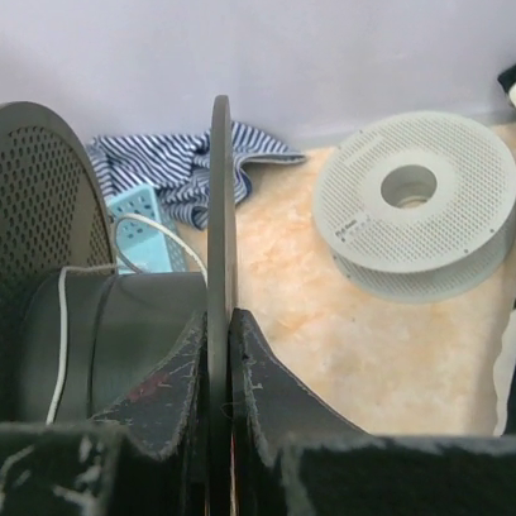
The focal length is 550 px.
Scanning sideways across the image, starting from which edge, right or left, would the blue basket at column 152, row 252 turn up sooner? left
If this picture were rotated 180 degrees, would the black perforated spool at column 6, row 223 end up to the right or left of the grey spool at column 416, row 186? right
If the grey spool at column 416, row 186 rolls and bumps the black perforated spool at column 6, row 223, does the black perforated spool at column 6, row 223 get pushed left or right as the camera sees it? left
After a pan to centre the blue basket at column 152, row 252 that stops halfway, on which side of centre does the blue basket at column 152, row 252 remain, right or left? left
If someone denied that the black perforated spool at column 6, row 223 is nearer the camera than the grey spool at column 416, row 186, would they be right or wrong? wrong
